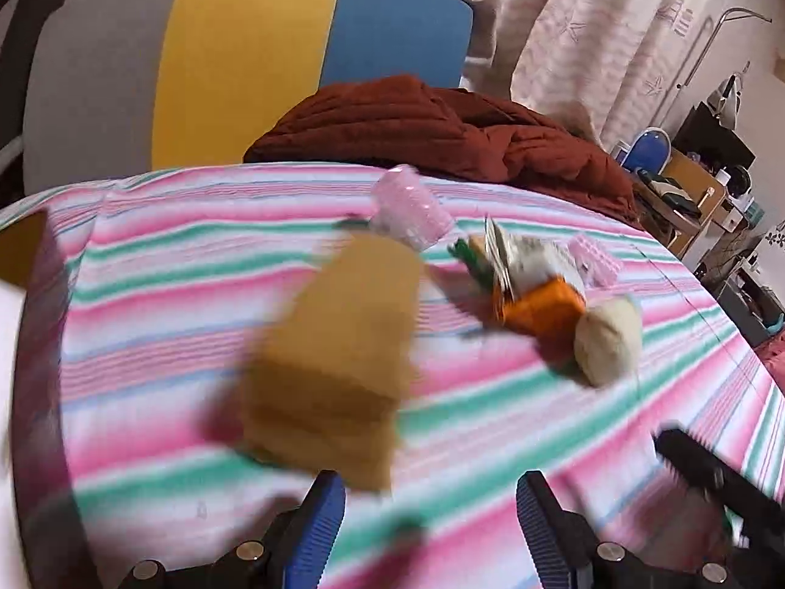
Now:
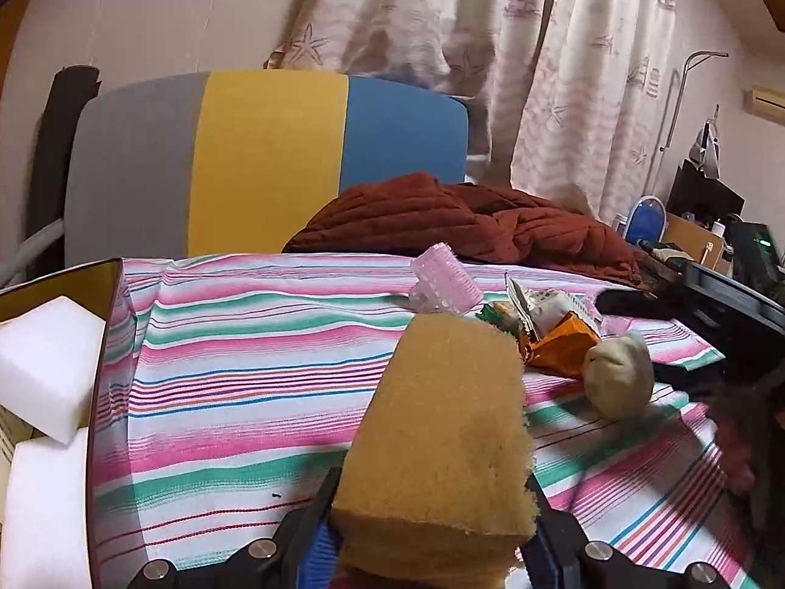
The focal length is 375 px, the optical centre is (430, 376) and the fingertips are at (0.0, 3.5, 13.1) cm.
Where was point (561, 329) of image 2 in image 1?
[543, 294]
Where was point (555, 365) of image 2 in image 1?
[530, 327]
